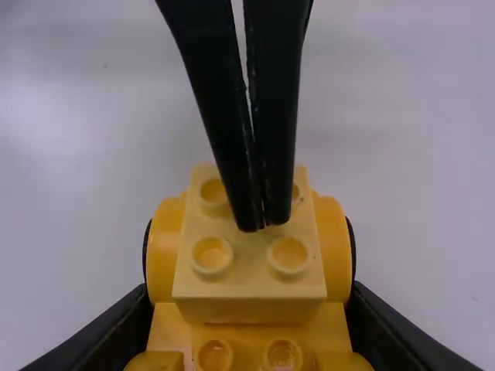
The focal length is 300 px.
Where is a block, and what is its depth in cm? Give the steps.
Location: (264, 276)
Edge pixels: (180, 243), (318, 245)
Apparent size = sqrt((318 - 180)^2 + (245 - 243)^2) = 138 px
Actual size: about 3.1 cm
Distance = focal length * actual size / apparent size = 300 * 3.1 / 138 = 6.7 cm
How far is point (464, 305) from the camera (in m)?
0.099
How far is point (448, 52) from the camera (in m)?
0.206
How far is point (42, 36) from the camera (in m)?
0.250
